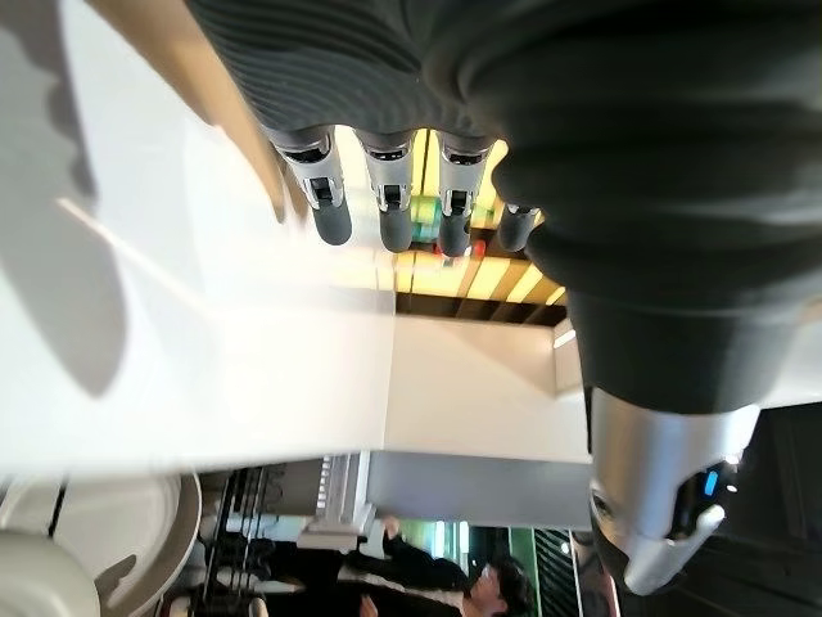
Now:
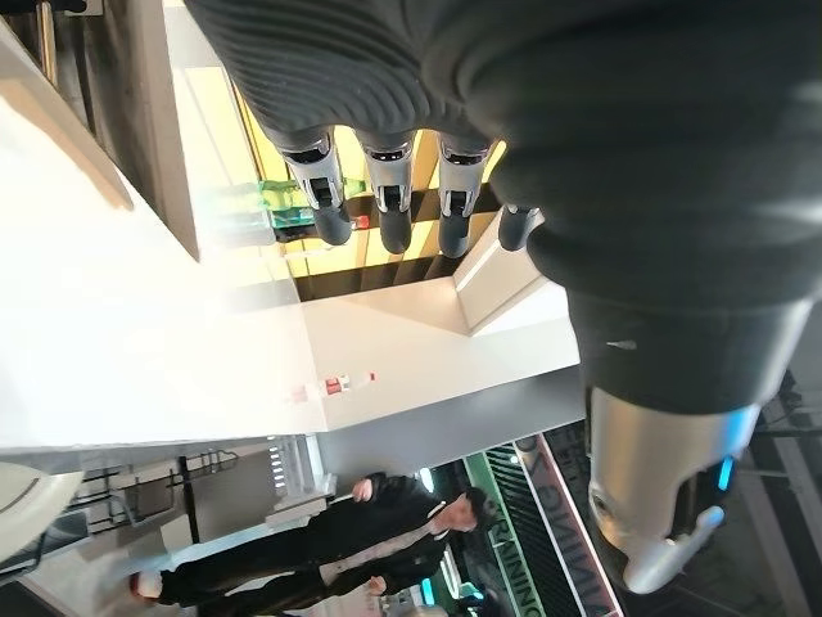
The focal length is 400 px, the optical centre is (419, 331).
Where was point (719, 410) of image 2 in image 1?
on the gripper
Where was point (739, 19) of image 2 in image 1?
on the gripper
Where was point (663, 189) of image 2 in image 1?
on the gripper
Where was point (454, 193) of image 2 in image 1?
on the gripper
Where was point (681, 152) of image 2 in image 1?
on the gripper
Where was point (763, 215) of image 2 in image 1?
on the gripper
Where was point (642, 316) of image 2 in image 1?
on the gripper
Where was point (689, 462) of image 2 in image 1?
on the gripper
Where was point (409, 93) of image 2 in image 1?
on the gripper
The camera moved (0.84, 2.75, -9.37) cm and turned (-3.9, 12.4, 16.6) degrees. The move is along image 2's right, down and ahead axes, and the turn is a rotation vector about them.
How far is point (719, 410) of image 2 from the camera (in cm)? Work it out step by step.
Match in image 1: it moves with the camera, so can't triangulate
Estimated depth ≈ 6.2 cm
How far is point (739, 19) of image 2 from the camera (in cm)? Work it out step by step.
Match in image 1: it moves with the camera, so can't triangulate
Estimated depth ≈ 4.1 cm
